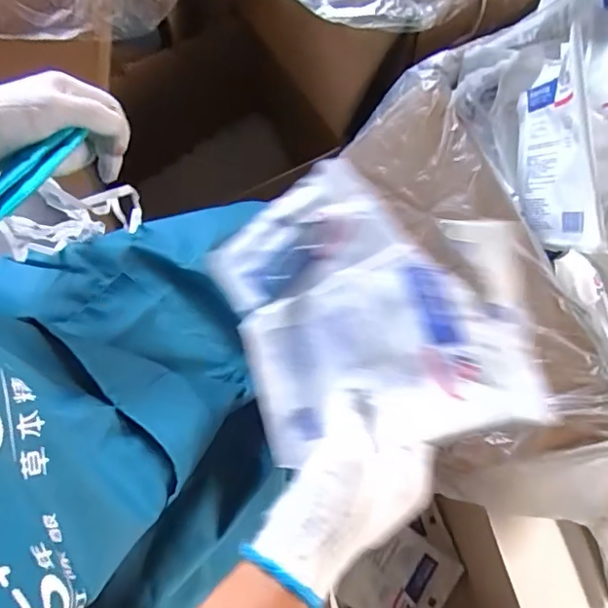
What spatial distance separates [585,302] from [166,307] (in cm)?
38.3

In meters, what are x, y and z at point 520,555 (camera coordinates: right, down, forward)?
(0.242, 0.282, 0.629)

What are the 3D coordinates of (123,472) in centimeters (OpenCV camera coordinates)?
(-12.1, 11.2, 36.0)

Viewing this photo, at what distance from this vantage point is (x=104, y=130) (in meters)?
0.418

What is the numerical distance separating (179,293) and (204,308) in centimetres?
2.8

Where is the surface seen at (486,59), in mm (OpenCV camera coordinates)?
(189, -253, 562)

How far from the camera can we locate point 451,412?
353 mm

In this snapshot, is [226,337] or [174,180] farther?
[174,180]

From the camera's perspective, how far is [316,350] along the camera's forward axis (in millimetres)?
409

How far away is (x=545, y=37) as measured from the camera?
58.3cm

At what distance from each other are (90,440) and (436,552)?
58.1cm

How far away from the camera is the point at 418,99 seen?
563mm

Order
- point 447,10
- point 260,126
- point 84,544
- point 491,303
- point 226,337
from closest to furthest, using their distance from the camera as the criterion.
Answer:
point 84,544
point 491,303
point 226,337
point 447,10
point 260,126

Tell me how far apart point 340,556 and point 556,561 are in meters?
0.464

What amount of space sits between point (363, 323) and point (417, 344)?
0.043 meters

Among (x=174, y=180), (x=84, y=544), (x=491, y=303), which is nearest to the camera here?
(x=84, y=544)

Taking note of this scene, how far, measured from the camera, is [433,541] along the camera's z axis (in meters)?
0.789

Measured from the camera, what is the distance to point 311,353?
41.0 centimetres

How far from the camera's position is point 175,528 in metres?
0.430

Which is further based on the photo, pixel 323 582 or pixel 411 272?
pixel 411 272

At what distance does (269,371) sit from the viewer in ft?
1.300

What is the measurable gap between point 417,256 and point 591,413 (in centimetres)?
24.1
